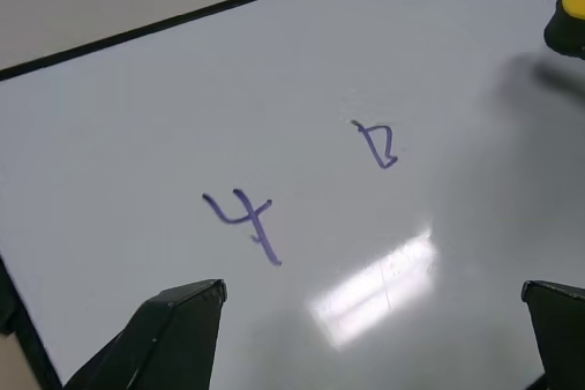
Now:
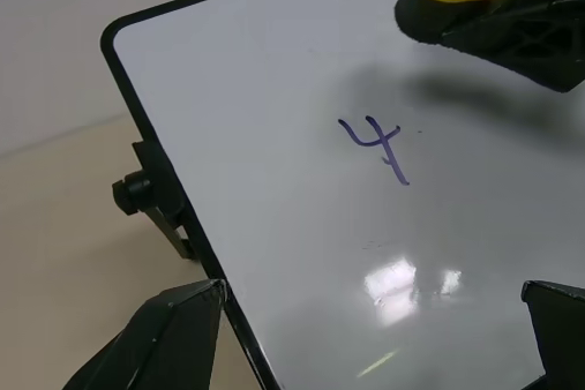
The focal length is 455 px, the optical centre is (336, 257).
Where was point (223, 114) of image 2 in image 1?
[71, 196]
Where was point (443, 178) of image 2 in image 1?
[321, 252]
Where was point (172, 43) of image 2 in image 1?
[12, 115]
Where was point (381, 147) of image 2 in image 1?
[252, 222]
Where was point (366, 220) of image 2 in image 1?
[235, 308]
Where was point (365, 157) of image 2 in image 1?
[234, 235]
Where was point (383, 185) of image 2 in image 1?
[254, 265]
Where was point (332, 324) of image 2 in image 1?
out of view
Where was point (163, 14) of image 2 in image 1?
[2, 82]
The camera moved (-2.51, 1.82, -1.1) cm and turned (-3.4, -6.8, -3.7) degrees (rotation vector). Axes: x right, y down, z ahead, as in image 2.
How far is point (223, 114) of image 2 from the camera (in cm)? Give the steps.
Same point in image 1: (71, 196)
Lens distortion: small
With the camera's turn undone = (71, 196) rotated by (3.4, 6.8, 3.7) degrees = (142, 158)
Shift in x = 142 - 223 = -81 px
Pixels from centre = 142 - 336 = -194 px
Depth = (focal length · move right - pixels from centre · move ahead) / shift = (455 · (-2.51) - (-194) · (-1.1)) / (-81) = (-1142.05 - 213.4) / (-81) = -1355.45 / (-81) = 16.7 cm
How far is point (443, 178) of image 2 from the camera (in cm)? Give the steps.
Same point in image 1: (321, 252)
Lens distortion: small
With the camera's turn undone = (321, 252) rotated by (3.4, 6.8, 3.7) degrees = (376, 226)
Shift in x = 376 - 443 = -67 px
Pixels from centre = 376 - 336 = 40 px
Depth = (focal length · move right - pixels from centre · move ahead) / shift = (455 · (-2.51) - 40 · (-1.1)) / (-67) = (-1142.05 - (-44)) / (-67) = -1098.05 / (-67) = 16.4 cm
